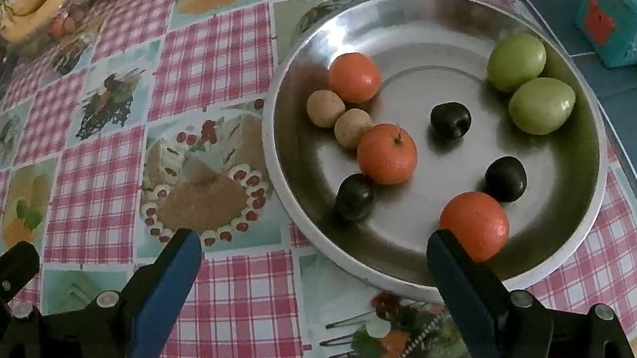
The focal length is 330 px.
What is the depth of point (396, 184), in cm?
19.9
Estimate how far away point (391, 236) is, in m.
0.183
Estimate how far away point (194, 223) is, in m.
0.211
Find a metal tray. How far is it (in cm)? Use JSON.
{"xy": [429, 43], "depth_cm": 24.7}
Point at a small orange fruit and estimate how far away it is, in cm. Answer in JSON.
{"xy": [353, 74], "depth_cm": 21.1}
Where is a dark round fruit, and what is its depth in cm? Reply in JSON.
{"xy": [505, 177], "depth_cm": 16.6}
